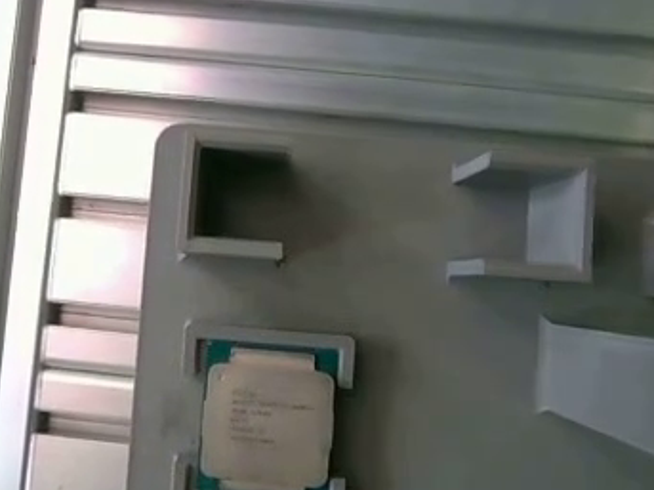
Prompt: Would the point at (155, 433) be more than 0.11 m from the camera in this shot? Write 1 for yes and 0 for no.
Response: 1

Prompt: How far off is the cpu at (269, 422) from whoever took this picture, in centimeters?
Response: It's 25.3 cm away.

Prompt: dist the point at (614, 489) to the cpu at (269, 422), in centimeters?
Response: Around 12.5 cm.

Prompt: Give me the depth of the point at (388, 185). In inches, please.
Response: About 10.9 in from the camera.

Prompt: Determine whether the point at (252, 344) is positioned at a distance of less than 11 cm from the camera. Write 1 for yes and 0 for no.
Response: 0

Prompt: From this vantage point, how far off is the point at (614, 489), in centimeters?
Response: Maybe 28.2 cm.

